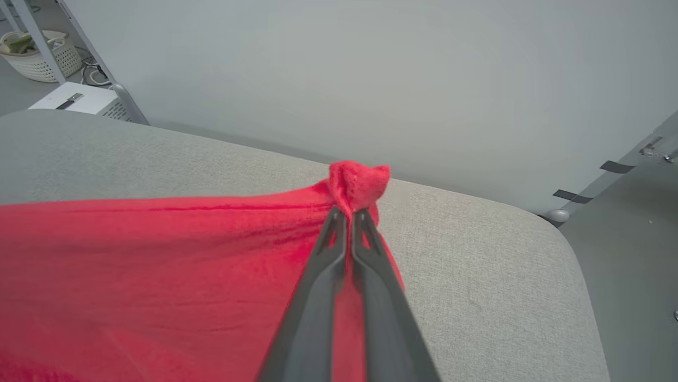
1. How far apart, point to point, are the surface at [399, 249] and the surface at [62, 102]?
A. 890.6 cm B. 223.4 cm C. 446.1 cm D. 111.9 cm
D.
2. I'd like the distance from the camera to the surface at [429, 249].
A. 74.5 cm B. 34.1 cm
B.
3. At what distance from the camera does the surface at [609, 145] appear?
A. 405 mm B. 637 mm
A.
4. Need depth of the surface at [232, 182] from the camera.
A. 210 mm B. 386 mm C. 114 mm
B.
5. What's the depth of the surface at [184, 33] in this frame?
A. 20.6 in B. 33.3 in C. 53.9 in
A.
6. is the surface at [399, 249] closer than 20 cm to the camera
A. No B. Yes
A.
